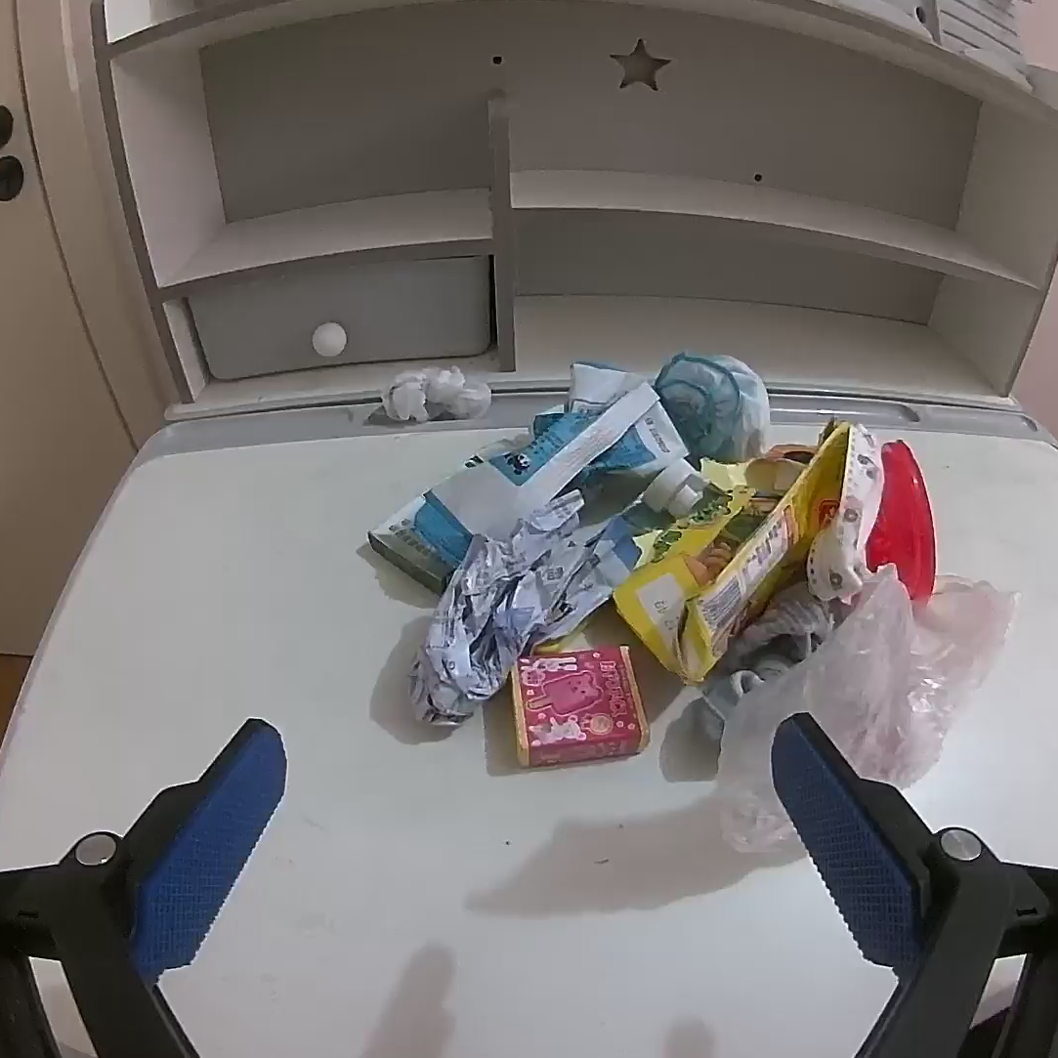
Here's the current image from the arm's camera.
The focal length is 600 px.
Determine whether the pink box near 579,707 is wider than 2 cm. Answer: Yes
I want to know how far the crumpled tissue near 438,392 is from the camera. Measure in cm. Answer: About 37.8 cm
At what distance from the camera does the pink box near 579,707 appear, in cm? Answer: About 22.9 cm
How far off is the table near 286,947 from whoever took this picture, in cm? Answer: About 17.7 cm
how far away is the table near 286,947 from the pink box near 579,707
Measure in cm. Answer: About 15.0 cm
